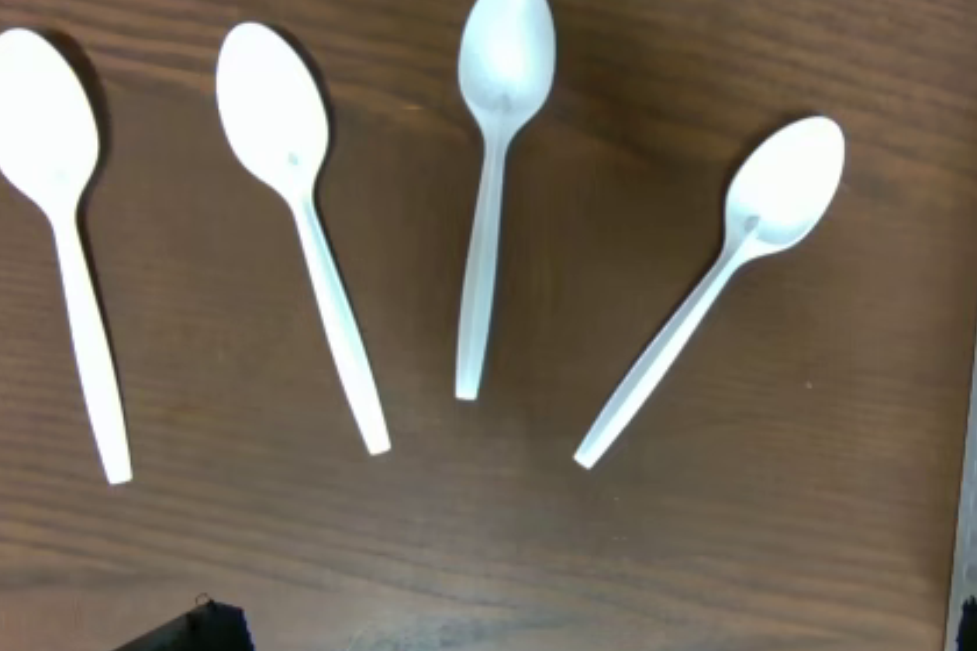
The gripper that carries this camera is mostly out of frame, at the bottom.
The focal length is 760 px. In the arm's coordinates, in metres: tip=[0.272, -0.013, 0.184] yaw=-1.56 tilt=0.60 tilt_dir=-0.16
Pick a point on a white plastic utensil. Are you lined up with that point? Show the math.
White plastic utensil: pixel (40, 126)
Spot straight below the gripper: (533, 536)
Gap right in the image ≈ -0.187 m
Gap up in the image ≈ 0.149 m
Image right, in the arm's axes = (cos(yaw), sin(yaw)) = (cos(-1.56), sin(-1.56)) = (0.011, -1.000)
Image up, in the arm's axes = (-sin(yaw), cos(yaw)) = (1.000, 0.011)
Move = gap right * image right + gap up * image up = -0.187 * (0.011, -1.000) + 0.149 * (1.000, 0.011) = (0.147, 0.189) m
Goal = tip + move = (0.272, -0.013) + (0.147, 0.189) = (0.419, 0.176) m
Length of the move = sqrt(0.147^2 + 0.189^2) = 0.239 m
Lined up (within 0.02 m)? 0.239 >= 0.02, so no
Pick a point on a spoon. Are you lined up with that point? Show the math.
Spoon: pixel (785, 182)
Spot straight below the gripper: (533, 536)
Gap right in the image ≈ 0.098 m
Gap up in the image ≈ 0.142 m
Image right, in the arm's axes = (cos(yaw), sin(yaw)) = (cos(-1.56), sin(-1.56)) = (0.011, -1.000)
Image up, in the arm's axes = (-sin(yaw), cos(yaw)) = (1.000, 0.011)
Move = gap right * image right + gap up * image up = 0.098 * (0.011, -1.000) + 0.142 * (1.000, 0.011) = (0.143, -0.096) m
Goal = tip + move = (0.272, -0.013) + (0.143, -0.096) = (0.415, -0.109) m
Length of the move = sqrt(0.143^2 + (-0.096)^2) = 0.172 m
Lined up (within 0.02 m)? 0.172 >= 0.02, so no
